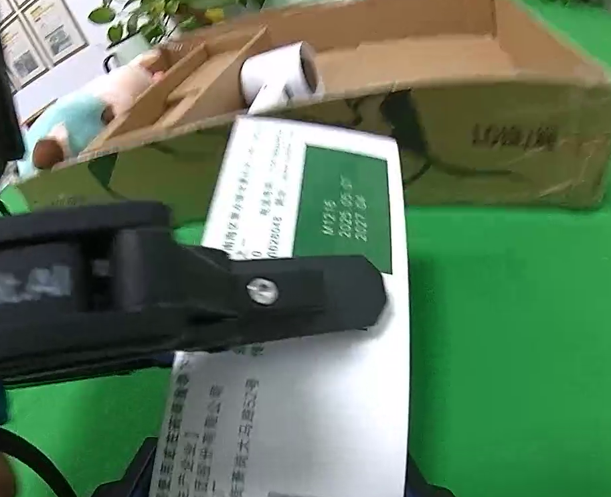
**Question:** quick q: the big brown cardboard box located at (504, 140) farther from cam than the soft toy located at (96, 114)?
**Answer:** No.

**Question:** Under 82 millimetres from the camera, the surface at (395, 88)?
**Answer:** No.

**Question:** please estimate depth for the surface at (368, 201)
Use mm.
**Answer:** Somewhere near 123 millimetres.

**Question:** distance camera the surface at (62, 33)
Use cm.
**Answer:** Roughly 128.0 centimetres from the viewpoint.

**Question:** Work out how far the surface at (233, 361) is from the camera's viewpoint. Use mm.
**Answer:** Its depth is about 93 millimetres.

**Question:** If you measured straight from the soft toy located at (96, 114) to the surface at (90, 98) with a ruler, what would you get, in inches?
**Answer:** Straight line: 0.7 inches.

